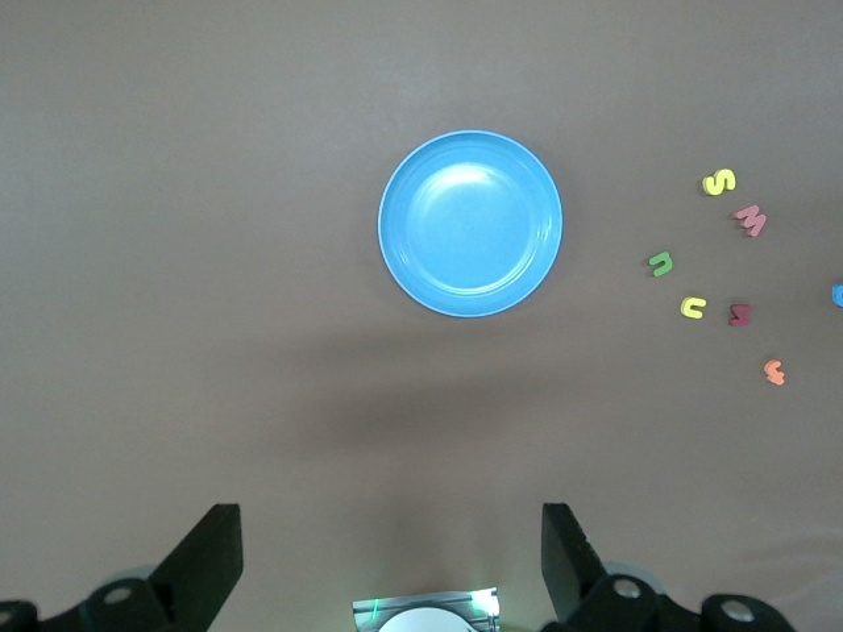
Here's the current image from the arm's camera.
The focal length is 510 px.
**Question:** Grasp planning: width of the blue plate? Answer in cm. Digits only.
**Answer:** 19.5

